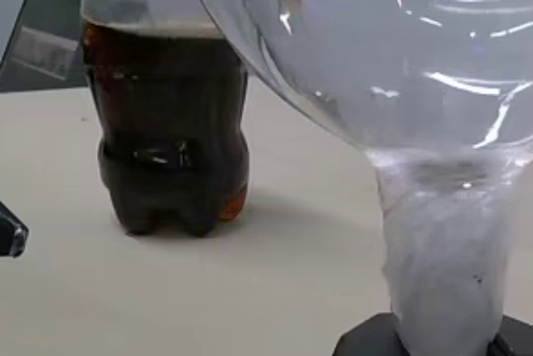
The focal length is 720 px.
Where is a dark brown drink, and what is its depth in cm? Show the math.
Location: (167, 87)
Edges: (164, 31), (168, 219)
Span in pixels = √((168 - 164)² + (219 - 31)²) = 188 px
Actual span ≈ 7.7 cm
Distance = focal length × actual span / span in pixels = 720 × 7.7 / 188 = 29.5 cm
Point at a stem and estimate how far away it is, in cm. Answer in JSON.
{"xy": [445, 208], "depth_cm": 8.1}
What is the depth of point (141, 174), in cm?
29.2
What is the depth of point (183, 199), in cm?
29.6
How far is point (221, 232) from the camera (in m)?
0.333
